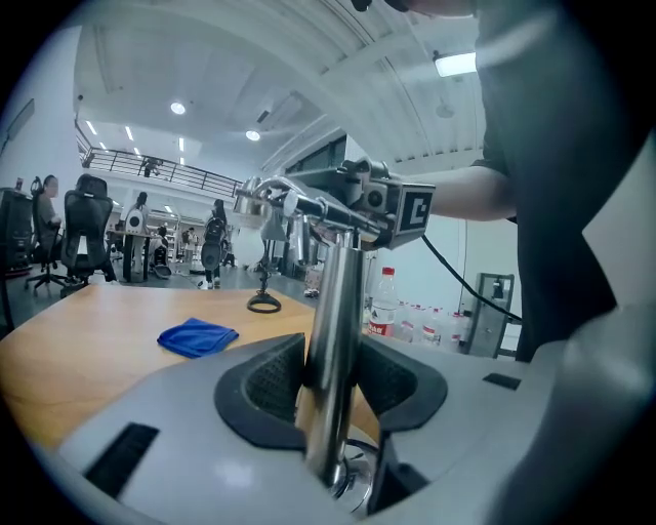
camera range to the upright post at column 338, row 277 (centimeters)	8.9
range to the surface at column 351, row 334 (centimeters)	8.6
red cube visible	no
